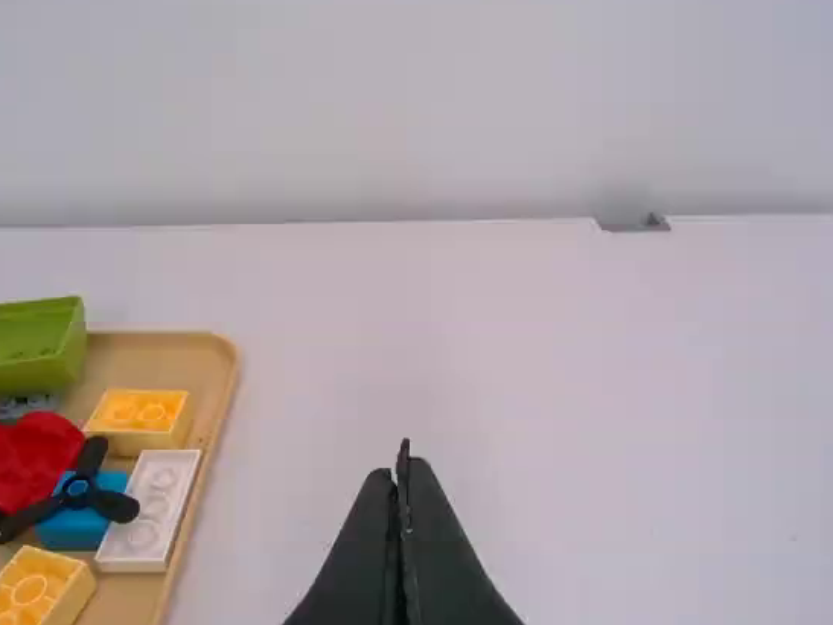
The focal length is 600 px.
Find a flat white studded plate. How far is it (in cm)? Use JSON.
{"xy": [151, 512], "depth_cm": 28.6}
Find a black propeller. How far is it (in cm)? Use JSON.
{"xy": [81, 491], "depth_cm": 27.8}
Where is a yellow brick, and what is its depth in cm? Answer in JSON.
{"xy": [139, 413], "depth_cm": 32.8}
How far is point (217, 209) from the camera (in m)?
0.58
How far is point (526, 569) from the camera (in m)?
0.28
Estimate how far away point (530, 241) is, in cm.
53.7
